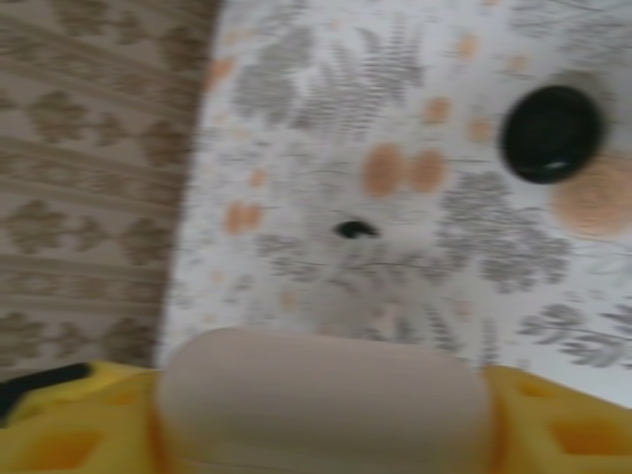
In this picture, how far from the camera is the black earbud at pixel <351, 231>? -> 34.8 cm
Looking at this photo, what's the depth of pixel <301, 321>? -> 39.2 cm
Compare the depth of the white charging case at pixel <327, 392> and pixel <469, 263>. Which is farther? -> pixel <469, 263>
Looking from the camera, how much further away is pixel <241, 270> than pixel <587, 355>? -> 26.4 cm
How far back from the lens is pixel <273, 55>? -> 49.3 cm
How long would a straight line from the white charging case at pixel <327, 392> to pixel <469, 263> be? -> 21.8 cm
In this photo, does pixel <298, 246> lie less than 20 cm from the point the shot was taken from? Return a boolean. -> false
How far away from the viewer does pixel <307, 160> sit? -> 41.7 cm
